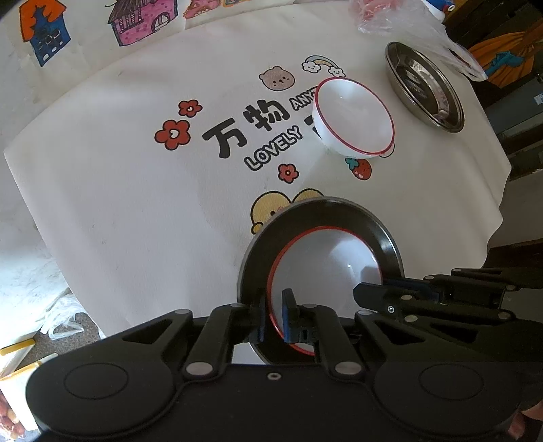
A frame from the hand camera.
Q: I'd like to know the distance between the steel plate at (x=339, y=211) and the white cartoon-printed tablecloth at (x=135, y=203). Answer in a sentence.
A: The direct distance between the steel plate at (x=339, y=211) and the white cartoon-printed tablecloth at (x=135, y=203) works out to 15.1 centimetres.
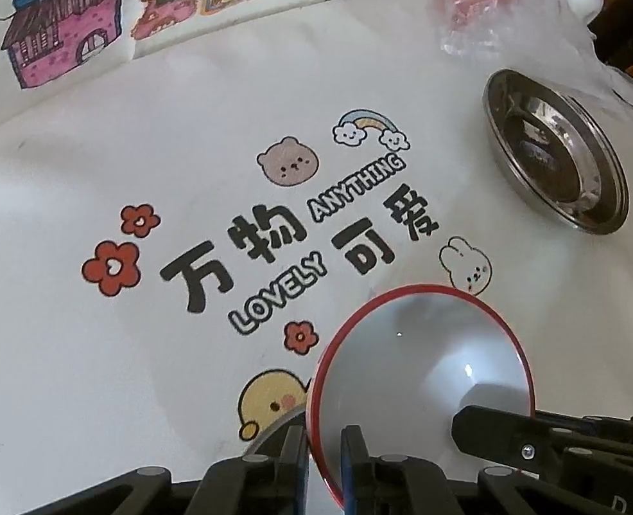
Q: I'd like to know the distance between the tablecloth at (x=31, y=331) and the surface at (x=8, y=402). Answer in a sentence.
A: The direct distance between the tablecloth at (x=31, y=331) and the surface at (x=8, y=402) works out to 3.7 centimetres.
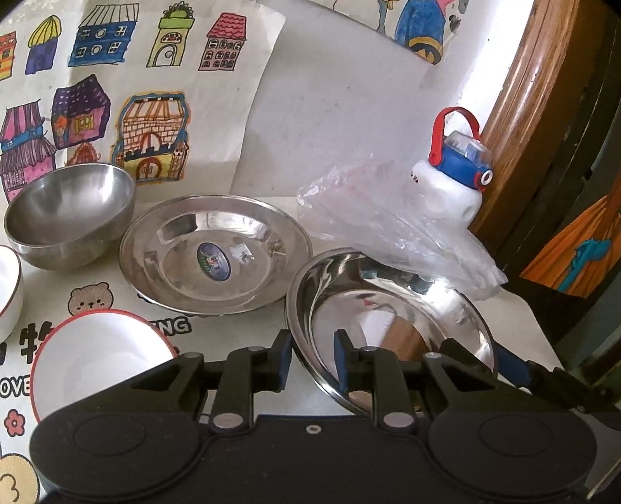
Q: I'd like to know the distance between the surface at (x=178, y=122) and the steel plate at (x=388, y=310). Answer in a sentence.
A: The direct distance between the surface at (x=178, y=122) and the steel plate at (x=388, y=310) works out to 26.1 centimetres.
